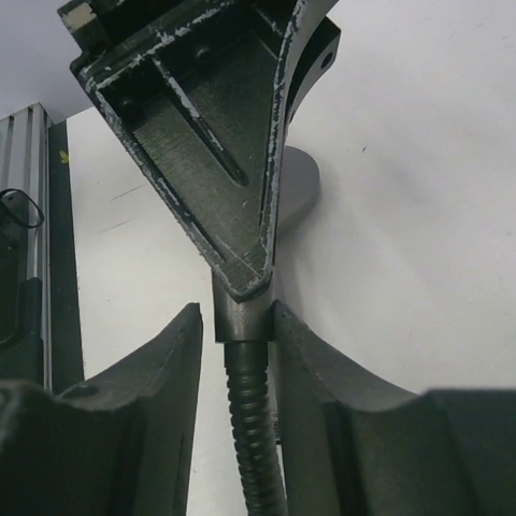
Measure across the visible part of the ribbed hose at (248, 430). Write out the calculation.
Actual size ≈ 1.2 cm
Opposite edges: (233, 432), (272, 427)
Size in the image = √((272 - 233)² + (432 - 427)²) = 39 px
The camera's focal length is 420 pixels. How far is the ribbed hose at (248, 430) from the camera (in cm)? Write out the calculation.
Depth = focal length · actual size / size in the image = 420 · 1.2 / 39 = 12.9 cm
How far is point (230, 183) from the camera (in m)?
0.119
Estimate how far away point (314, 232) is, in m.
0.319
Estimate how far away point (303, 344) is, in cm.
10.2
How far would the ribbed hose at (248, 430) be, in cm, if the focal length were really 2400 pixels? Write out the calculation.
Depth = focal length · actual size / size in the image = 2400 · 1.2 / 39 = 73.8 cm
